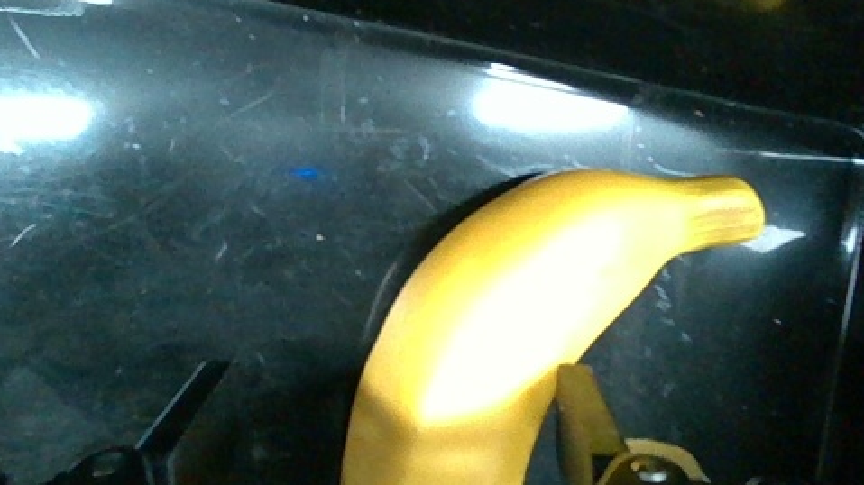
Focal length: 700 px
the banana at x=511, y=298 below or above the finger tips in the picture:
Above
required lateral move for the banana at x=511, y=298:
Right
